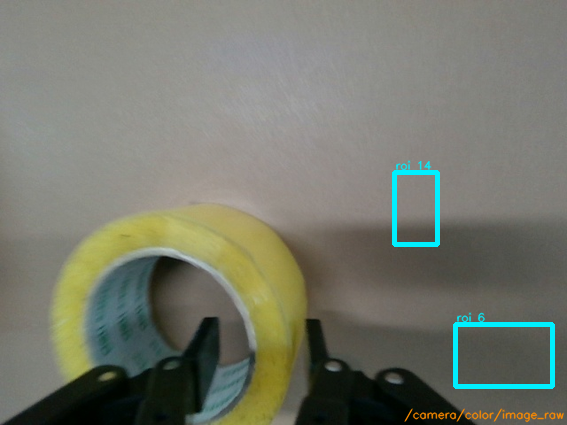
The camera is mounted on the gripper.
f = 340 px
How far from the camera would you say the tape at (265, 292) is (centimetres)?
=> The tape at (265, 292) sits about 13.5 cm away.
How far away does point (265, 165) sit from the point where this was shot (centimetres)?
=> 18.0 cm from the camera.
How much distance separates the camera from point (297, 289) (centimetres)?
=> Around 16.4 cm.
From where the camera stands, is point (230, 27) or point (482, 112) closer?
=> Point (482, 112), it seems.
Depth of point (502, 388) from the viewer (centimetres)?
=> 16.2 cm or so.
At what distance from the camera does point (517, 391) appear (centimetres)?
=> Maybe 16.0 cm.
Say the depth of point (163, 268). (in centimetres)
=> Depth: 20.0 cm.
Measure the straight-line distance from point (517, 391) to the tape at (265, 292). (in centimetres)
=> 13.1 cm
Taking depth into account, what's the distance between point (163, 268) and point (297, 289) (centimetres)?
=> My estimate is 8.5 cm.
